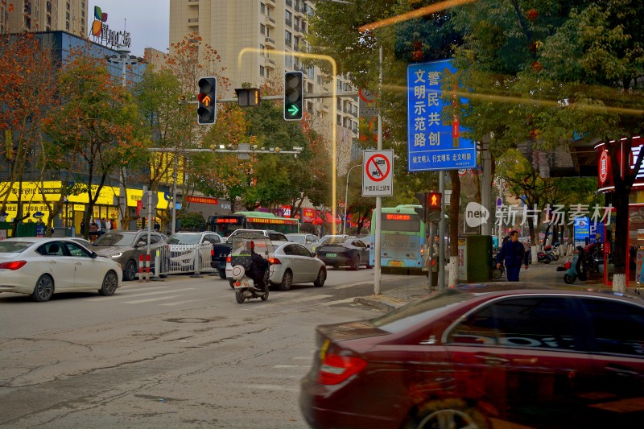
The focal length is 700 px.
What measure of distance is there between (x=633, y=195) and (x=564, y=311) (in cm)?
2446

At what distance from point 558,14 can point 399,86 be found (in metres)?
7.72

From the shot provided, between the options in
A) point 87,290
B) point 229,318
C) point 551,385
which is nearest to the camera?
point 551,385

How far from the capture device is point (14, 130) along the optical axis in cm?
3088

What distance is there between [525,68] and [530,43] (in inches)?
24.2

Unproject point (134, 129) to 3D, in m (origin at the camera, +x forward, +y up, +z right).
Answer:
(32.53, 3.95, -8.67)

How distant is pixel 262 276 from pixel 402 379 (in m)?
13.4

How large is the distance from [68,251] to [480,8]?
11436 millimetres

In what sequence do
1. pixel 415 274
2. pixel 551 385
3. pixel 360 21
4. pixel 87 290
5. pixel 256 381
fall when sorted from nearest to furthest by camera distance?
1. pixel 551 385
2. pixel 256 381
3. pixel 87 290
4. pixel 360 21
5. pixel 415 274

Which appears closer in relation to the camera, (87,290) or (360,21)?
(87,290)

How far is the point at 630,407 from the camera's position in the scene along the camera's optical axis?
495cm

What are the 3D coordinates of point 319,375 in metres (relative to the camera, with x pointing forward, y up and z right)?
(5.41, -1.24, -0.02)

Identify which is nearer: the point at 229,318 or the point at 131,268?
the point at 229,318

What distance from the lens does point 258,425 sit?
645 cm

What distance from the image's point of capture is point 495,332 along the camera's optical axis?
523 cm

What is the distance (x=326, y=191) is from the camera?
57.5m

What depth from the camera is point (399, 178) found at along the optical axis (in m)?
27.3

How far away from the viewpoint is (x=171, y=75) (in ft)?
123

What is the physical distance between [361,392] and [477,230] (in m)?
42.4

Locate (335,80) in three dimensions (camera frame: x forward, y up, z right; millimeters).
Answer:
(23984, 4566, 454)

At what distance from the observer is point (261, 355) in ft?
33.9

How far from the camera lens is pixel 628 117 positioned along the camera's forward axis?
14461 millimetres
